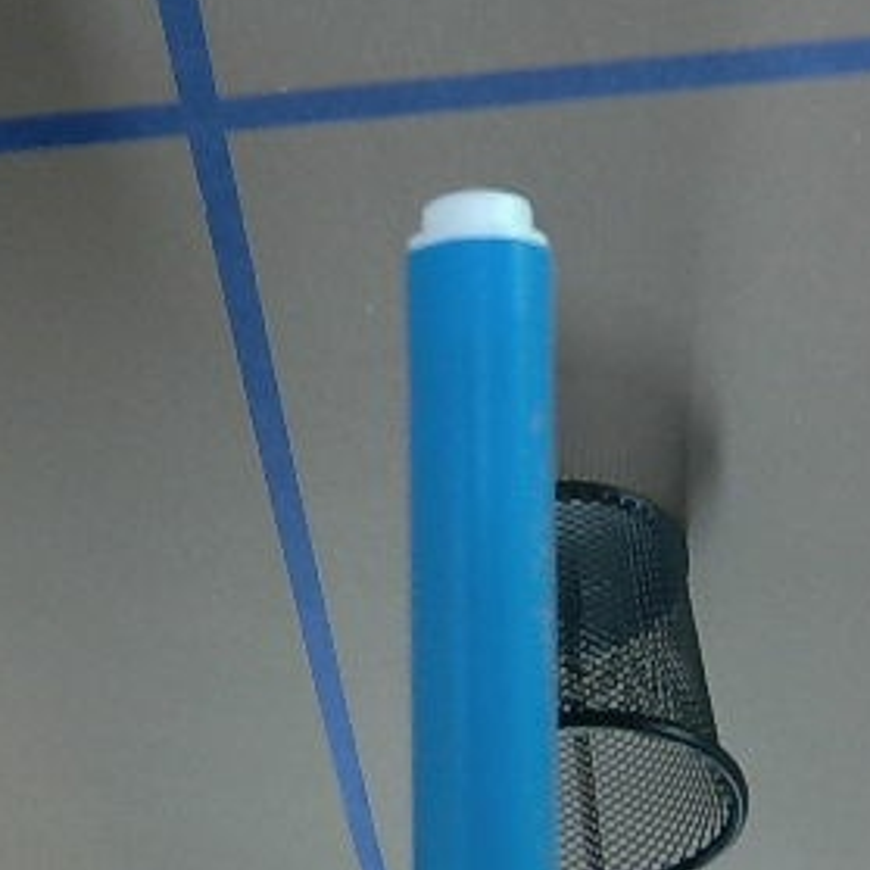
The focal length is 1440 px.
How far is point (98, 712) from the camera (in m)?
0.540
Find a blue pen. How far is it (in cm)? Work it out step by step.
Location: (481, 316)
Edges: (412, 694), (553, 693)
Size in pixels = sqrt((553 - 412)^2 + (694 - 693)^2) = 141 px
True size: about 1.3 cm
Depth = focal length * true size / size in pixels = 1440 * 1.3 / 141 = 13.3 cm
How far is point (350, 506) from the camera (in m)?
0.464
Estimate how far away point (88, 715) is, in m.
0.542
